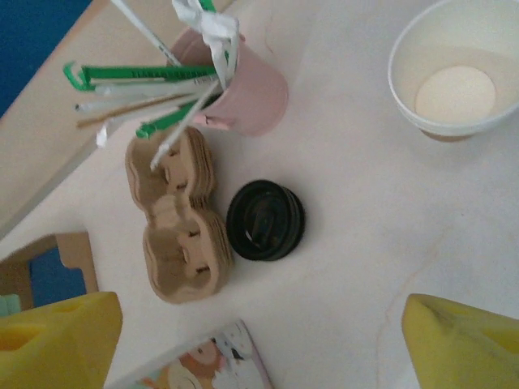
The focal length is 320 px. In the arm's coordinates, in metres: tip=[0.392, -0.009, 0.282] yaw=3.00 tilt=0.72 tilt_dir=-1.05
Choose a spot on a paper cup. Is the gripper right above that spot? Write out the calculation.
Paper cup: at (453, 82)
Going straight down, the gripper lands at: (383, 246)
Error right in the image ≈ 0.066 m
Error up in the image ≈ 0.147 m
Image right, in the arm's axes = (cos(yaw), sin(yaw)) = (cos(3.00), sin(3.00)) = (-0.990, 0.141)
Image up, in the arm's axes = (-sin(yaw), cos(yaw)) = (-0.141, -0.990)
Move = error right * image right + error up * image up = 0.066 * (-0.990, 0.141) + 0.147 * (-0.141, -0.990) = (-0.086, -0.136) m
New position = tip + move = (0.392, -0.009) + (-0.086, -0.136) = (0.306, -0.145) m
Length of the move = sqrt((-0.086)^2 + (-0.136)^2) = 0.161 m
Lined up (within 0.02 m)? 0.161 >= 0.02, so no
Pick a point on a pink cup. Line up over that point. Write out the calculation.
Pink cup: at (247, 101)
Going straight down, the gripper lands at: (383, 246)
Error right in the image ≈ -0.118 m
Error up in the image ≈ 0.147 m
Image right, in the arm's axes = (cos(yaw), sin(yaw)) = (cos(3.00), sin(3.00)) = (-0.990, 0.141)
Image up, in the arm's axes = (-sin(yaw), cos(yaw)) = (-0.141, -0.990)
Move = error right * image right + error up * image up = -0.118 * (-0.990, 0.141) + 0.147 * (-0.141, -0.990) = (0.096, -0.162) m
New position = tip + move = (0.392, -0.009) + (0.096, -0.162) = (0.488, -0.171) m
Length of the move = sqrt(0.096^2 + (-0.162)^2) = 0.188 m
Lined up already (within 0.02 m)? 0.188 >= 0.02, so no
